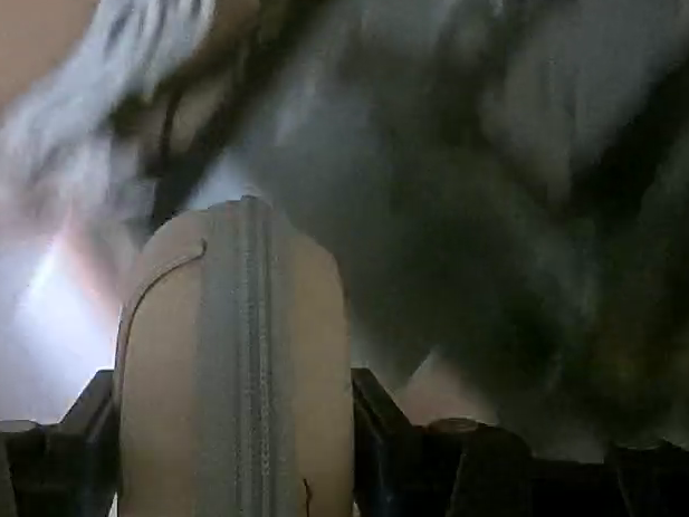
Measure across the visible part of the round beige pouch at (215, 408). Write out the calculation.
True span: about 3.2 cm
Edge pixels: (119, 411), (352, 404)
Apparent span = sqrt((352 - 119)^2 + (411 - 404)^2) = 233 px
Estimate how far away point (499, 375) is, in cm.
32.9
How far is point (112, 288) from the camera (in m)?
0.378
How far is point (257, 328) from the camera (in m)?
0.111
